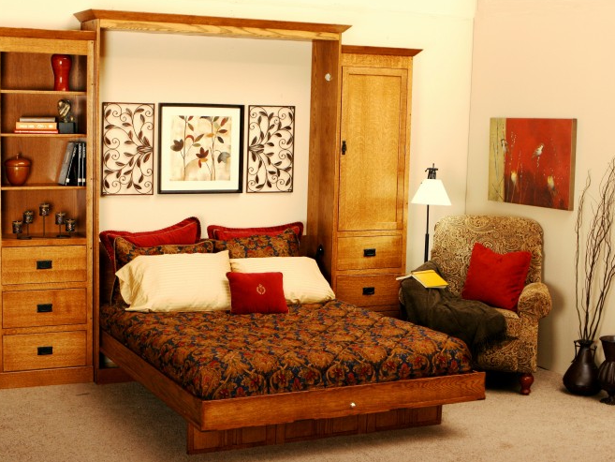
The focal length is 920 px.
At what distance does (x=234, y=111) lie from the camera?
5960mm

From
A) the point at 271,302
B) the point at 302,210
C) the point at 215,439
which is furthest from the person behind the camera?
the point at 302,210

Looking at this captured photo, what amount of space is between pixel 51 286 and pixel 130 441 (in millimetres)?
1288

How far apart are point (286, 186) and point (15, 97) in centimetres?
183

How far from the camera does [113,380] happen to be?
17.9 feet

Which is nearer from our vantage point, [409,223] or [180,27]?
[180,27]

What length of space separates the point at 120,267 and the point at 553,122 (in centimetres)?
284

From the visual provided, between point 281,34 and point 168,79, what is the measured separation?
2.55 feet

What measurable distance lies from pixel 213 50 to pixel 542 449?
3.14 m

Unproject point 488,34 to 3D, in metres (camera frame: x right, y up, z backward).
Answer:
(1.27, 1.38, -6.47)

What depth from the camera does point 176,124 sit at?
5.83m

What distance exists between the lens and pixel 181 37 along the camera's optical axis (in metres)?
5.77

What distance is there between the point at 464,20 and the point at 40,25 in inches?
116

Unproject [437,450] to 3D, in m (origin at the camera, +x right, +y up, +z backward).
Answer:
(0.62, -1.05, -4.42)

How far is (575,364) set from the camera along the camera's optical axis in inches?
213

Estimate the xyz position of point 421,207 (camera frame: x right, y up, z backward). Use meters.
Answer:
(0.82, 0.17, -6.60)

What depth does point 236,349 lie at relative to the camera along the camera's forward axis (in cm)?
432

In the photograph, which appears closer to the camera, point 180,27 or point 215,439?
point 215,439

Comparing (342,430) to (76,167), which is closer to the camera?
(342,430)

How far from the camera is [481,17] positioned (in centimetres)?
653

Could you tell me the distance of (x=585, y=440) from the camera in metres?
4.62

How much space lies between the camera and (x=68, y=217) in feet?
18.4

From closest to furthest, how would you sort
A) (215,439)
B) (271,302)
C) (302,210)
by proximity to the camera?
(215,439) < (271,302) < (302,210)
